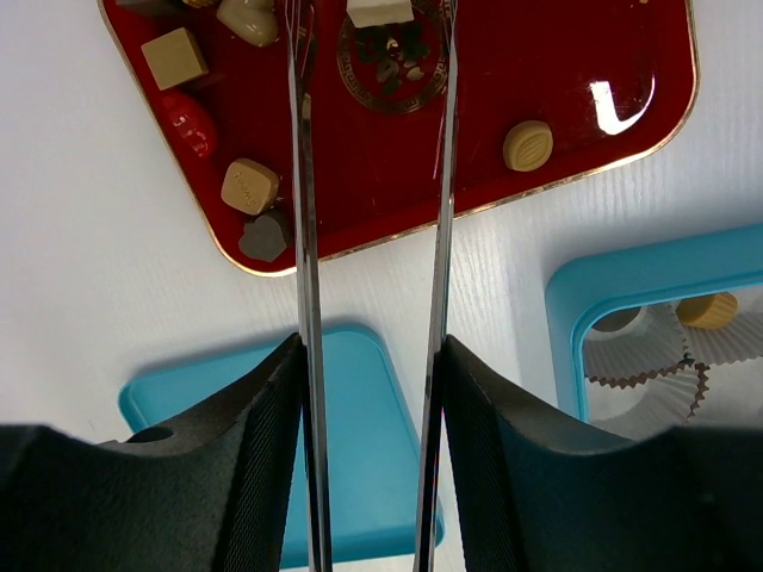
Left or right of the claw is the red tray at pixel column 533, row 56?
Right, no doubt.
How far away from the viewer does the red tray at pixel column 533, row 56 sit, in cm?
Looks like 21.5cm.
